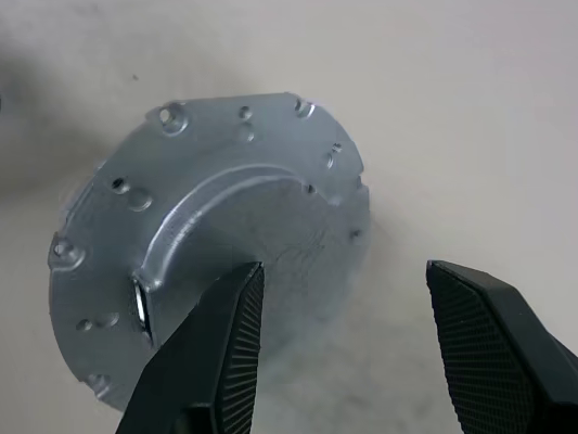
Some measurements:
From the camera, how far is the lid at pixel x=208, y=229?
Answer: ~0.094 metres
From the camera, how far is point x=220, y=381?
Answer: ~0.060 metres
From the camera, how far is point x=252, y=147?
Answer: ~0.100 metres
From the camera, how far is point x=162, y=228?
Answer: ~0.091 metres
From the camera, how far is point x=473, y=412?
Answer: ~0.074 metres
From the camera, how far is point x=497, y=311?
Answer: ~0.069 metres
